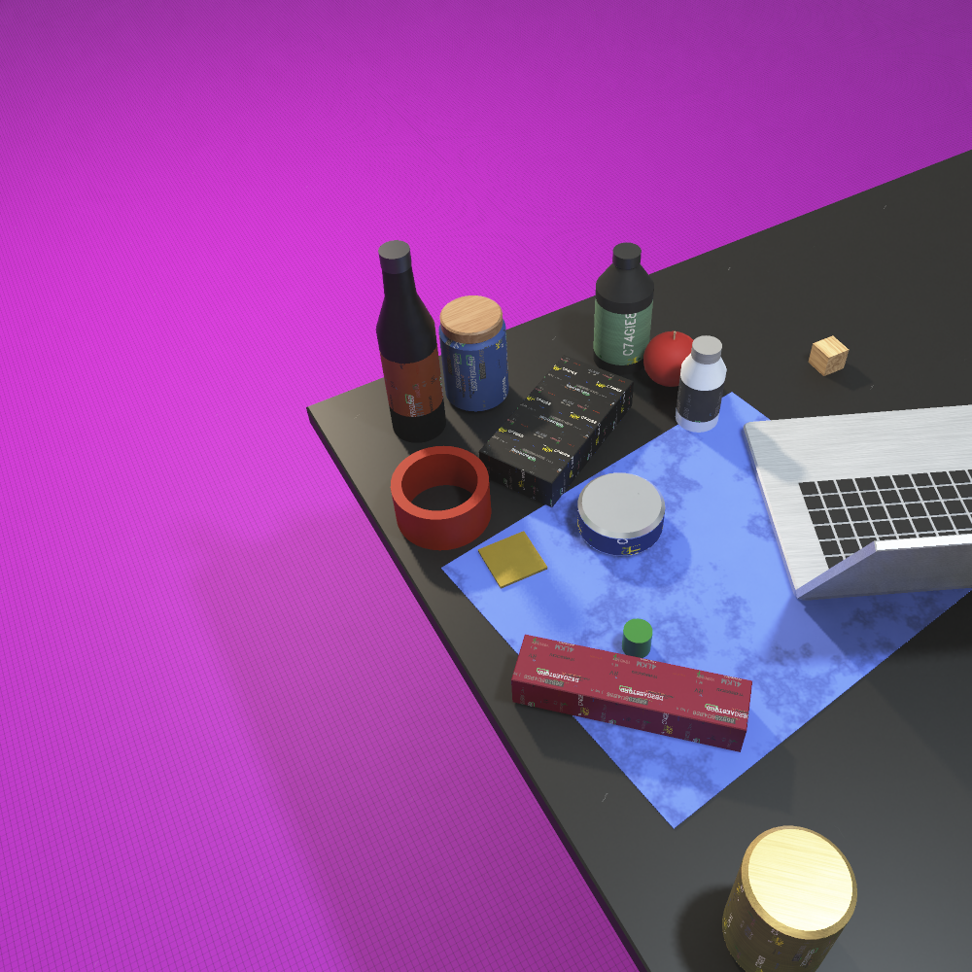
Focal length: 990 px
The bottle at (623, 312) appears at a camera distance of 108cm.
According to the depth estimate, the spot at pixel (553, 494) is 100cm from the camera.
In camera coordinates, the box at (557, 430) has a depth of 103cm.
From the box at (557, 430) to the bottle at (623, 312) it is 16cm.
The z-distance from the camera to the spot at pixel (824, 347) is 111cm.
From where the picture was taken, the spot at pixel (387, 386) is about 104cm away.
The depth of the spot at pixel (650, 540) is 96cm.
